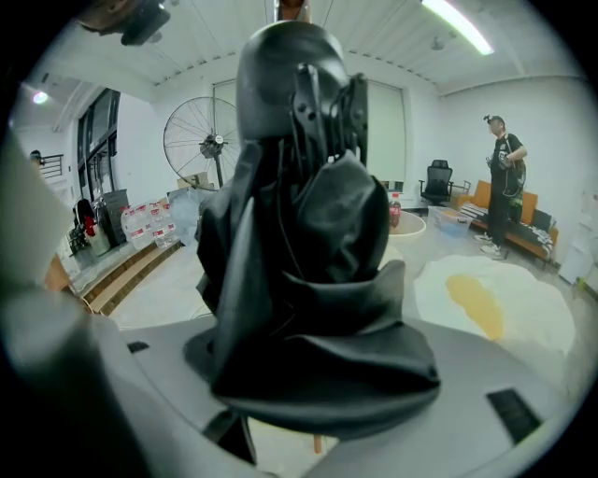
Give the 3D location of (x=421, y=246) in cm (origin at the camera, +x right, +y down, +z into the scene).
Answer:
(128.4, 9.8, 128.1)

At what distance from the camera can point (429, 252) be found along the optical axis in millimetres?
1159

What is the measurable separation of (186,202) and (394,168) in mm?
3519

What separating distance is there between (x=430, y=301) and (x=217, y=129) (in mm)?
3169

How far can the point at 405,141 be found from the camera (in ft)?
6.949

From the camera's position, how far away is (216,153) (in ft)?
2.967

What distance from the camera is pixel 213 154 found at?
0.902 metres

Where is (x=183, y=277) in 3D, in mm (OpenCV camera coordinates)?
(-1117, 368, 1040)

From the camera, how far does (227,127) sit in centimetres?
179.6

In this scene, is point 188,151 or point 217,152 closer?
point 217,152

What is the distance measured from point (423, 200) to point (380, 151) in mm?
1397

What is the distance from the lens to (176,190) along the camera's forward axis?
4.616ft

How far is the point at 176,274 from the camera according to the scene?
3.577ft

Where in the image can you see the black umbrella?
(308, 262)

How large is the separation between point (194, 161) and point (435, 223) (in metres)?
3.851

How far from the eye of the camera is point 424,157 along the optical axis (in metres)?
2.066

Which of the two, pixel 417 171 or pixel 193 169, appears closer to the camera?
pixel 193 169

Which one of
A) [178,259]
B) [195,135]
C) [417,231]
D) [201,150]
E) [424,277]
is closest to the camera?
[424,277]
